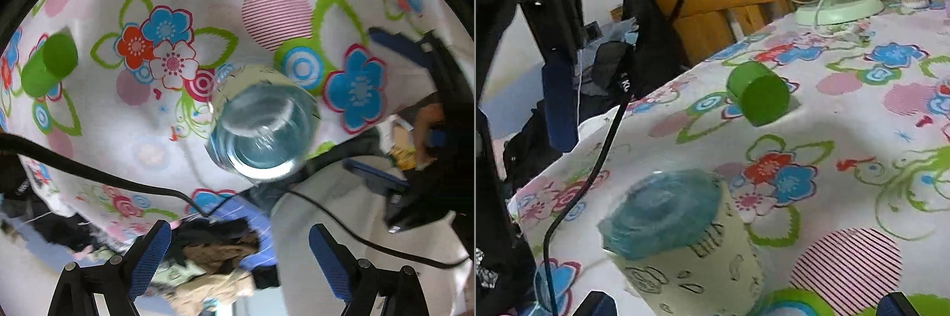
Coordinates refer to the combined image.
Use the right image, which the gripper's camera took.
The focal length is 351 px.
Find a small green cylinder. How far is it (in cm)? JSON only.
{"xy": [758, 94], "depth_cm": 30.5}
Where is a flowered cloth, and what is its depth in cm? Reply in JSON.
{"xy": [947, 267], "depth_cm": 15.7}
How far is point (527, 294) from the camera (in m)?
0.695
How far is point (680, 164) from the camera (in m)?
0.318
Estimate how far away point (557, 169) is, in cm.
42.1
